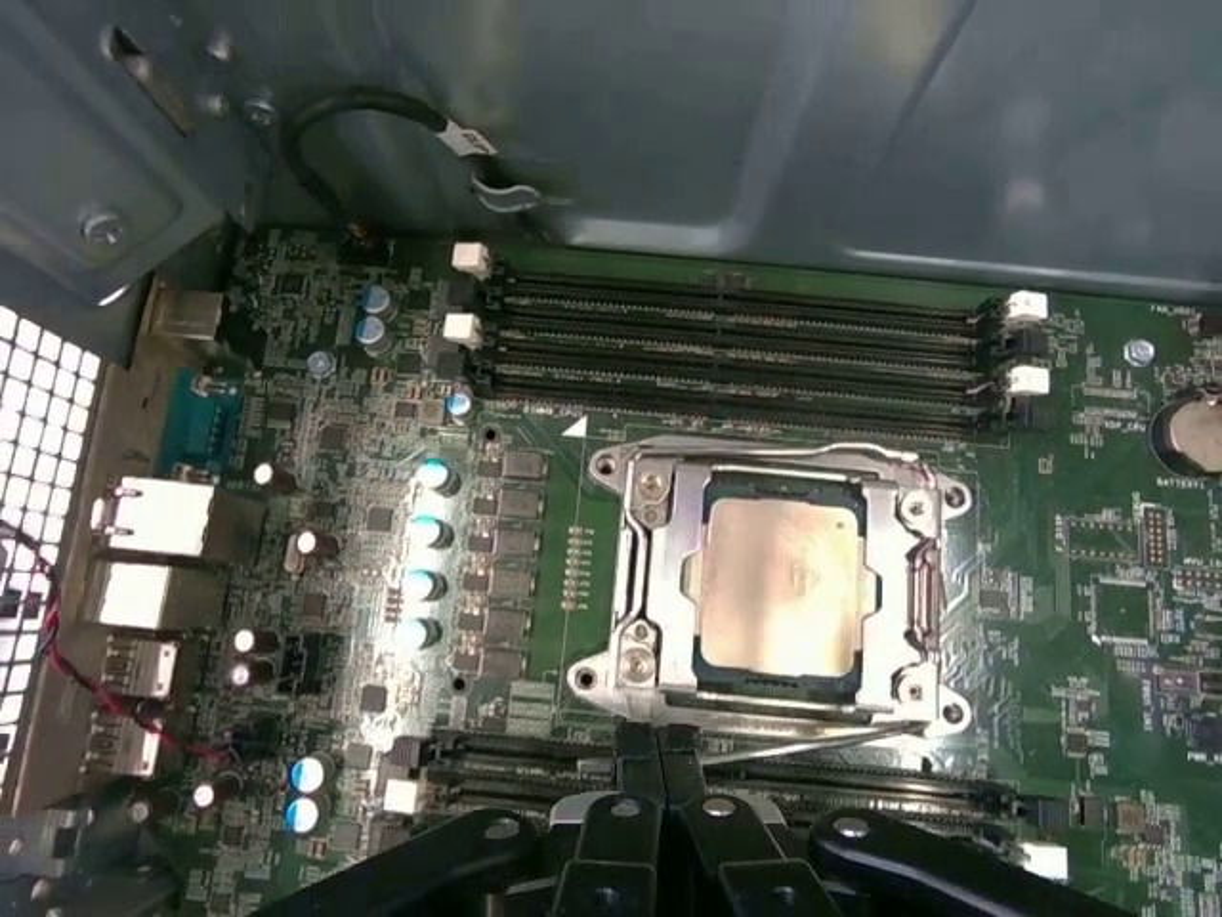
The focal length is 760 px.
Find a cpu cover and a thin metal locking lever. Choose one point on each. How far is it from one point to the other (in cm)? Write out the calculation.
Cpu cover: at (650, 575), depth ≈ 19.4 cm
Thin metal locking lever: at (827, 742), depth ≈ 18.9 cm
Offset in the image plane ≈ 6.0 cm
Depth offset = 19.4 - 18.9 = 0.5 cm
Total distance = sqrt(offset in the image plane^2 + depth offset^2) = sqrt(6.0^2 + 0.5^2) = 6.0 cm
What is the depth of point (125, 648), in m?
0.179
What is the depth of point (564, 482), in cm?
20.3
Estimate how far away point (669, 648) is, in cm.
18.9
